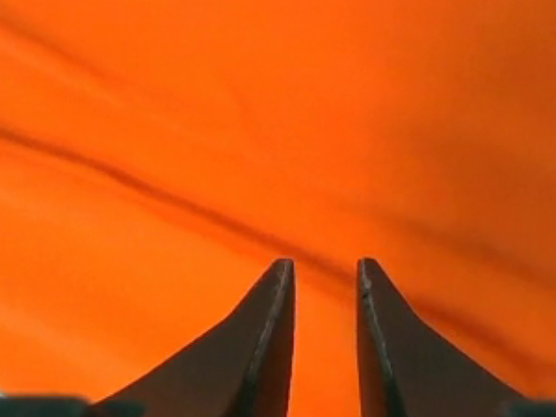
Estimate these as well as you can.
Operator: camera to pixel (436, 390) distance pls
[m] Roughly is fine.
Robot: about 0.08 meters
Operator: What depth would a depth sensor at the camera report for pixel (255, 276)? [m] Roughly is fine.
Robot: about 0.23 meters
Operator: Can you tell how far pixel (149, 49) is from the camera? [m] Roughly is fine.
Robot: about 0.23 meters
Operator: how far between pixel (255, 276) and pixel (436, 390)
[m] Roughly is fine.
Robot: about 0.15 meters
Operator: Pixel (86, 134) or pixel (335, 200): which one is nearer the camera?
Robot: pixel (335, 200)
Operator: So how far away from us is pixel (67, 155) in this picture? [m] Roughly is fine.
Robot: about 0.26 meters
